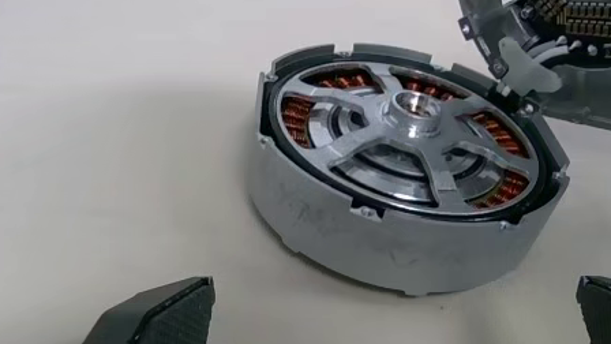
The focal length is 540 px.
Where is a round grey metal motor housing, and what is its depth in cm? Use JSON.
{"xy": [340, 187], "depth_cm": 13.7}
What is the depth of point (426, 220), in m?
0.132
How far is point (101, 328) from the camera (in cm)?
7.3
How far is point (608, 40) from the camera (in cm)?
13.9
